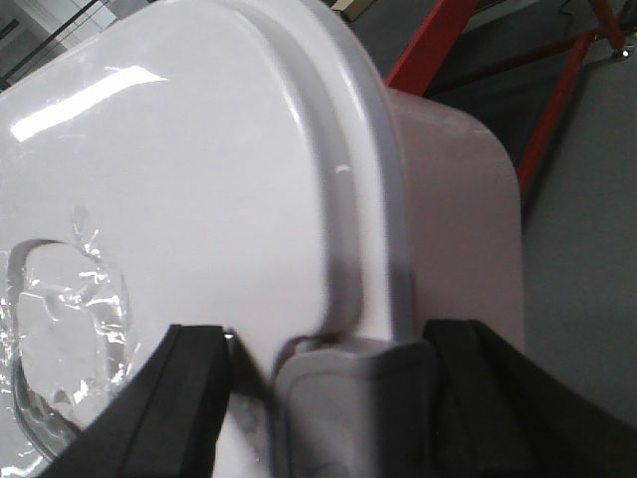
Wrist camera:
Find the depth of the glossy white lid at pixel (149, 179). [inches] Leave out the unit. 4.5
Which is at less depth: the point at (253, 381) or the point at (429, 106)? point at (253, 381)
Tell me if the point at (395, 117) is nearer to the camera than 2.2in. No.
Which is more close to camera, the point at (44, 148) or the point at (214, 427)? point at (214, 427)
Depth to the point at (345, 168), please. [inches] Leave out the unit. 3.9
